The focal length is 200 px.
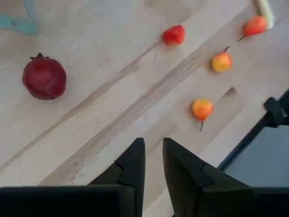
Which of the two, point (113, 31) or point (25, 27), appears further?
point (113, 31)

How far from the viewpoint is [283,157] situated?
5.655ft

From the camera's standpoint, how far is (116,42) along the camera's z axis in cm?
28.0

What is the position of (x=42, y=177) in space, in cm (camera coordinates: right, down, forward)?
(-13.5, 9.1, 24.8)

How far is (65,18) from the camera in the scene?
254mm

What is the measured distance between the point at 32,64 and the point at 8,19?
2.95 inches

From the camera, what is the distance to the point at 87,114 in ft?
0.880

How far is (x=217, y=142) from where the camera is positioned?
35.2 centimetres

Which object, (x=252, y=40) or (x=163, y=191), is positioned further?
(x=252, y=40)

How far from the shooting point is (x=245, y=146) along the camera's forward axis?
1.243 feet

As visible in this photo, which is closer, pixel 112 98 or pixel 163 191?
pixel 112 98

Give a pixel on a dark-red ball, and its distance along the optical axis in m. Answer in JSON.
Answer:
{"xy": [44, 76], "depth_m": 0.209}

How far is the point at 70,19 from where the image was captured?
256 mm

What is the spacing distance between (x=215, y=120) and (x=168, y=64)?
131mm

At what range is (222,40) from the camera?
349 mm

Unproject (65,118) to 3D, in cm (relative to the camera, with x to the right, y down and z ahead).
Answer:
(-10.7, 1.3, 25.7)

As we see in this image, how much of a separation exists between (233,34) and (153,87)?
0.611 feet

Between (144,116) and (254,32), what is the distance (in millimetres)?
251
